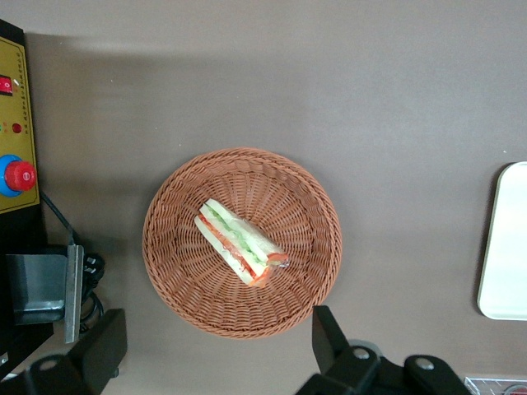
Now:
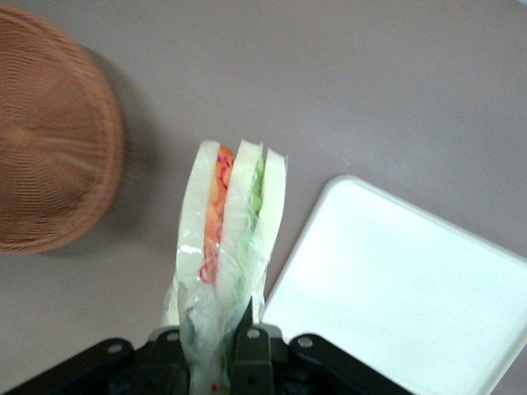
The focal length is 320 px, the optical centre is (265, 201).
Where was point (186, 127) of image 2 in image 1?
[362, 181]
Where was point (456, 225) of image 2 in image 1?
out of view
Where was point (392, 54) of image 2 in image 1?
[513, 48]
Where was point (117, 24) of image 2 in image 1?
[280, 125]
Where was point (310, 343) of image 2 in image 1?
on the gripper
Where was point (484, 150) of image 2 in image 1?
out of view
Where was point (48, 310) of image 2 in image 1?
[298, 372]
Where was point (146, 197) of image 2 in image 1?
[349, 249]
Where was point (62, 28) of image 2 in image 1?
[239, 147]
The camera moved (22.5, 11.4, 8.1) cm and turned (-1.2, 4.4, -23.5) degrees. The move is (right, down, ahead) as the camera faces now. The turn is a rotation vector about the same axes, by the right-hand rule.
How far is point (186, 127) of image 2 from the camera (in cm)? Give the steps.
Same point in image 1: (362, 181)
Lens distortion: small
Without the rotation = (362, 181) rotated by (1.2, -4.4, 23.5) degrees = (338, 210)
Shift in x = 338 − 186 = 152 px
Pixels from centre = 338 − 265 = 73 px
Depth = (focal length × move right − pixels from centre × move ahead) ÷ shift = (320 × 22.5 − 73 × 8.1) ÷ 152 = (7200 − 591.3) ÷ 152 = 6608.7 ÷ 152 = 43.5 cm
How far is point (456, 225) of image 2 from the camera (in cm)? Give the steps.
Same point in image 1: out of view, so can't triangulate
Depth by eye ≈ 45.5 cm
